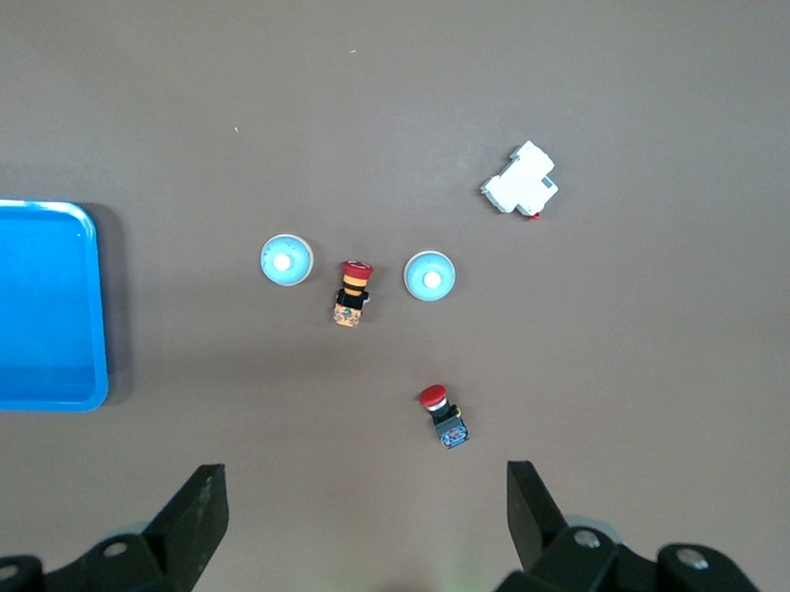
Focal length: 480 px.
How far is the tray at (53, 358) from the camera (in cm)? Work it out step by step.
Actual size ≈ 26.2 cm
Edge pixels: (54, 202), (54, 411)
Size in pixels = 411 - 202 = 209 px
Distance from the camera = focal length · actual size / size in pixels = 480 · 26.2 / 209 = 60.2 cm
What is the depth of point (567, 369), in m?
0.64
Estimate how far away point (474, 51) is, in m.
0.56
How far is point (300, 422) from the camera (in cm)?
64.4
